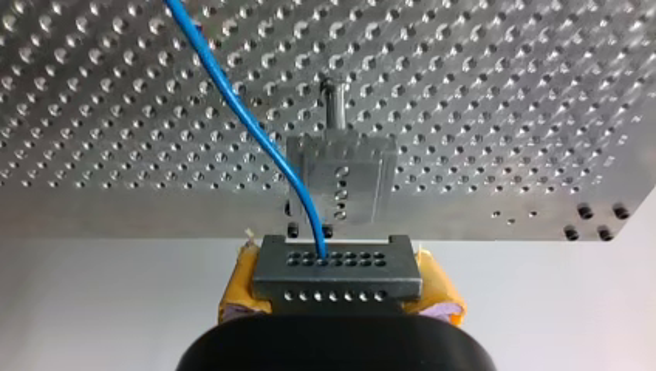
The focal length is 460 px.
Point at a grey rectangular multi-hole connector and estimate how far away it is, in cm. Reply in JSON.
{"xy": [367, 272], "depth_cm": 11.5}
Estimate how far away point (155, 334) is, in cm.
59.4
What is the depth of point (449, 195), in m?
0.37
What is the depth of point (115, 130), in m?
0.32
